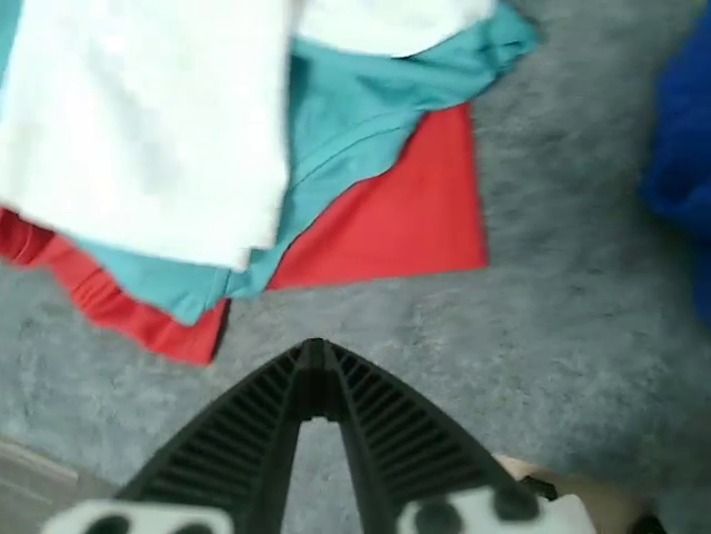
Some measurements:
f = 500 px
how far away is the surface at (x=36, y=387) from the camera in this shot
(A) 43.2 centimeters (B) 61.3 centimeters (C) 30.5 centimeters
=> C
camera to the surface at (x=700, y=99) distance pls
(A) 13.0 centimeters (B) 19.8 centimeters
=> B
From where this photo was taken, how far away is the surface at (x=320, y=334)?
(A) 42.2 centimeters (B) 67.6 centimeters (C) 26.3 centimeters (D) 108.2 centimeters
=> C
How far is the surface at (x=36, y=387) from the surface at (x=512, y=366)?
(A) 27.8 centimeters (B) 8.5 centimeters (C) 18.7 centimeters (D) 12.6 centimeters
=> A
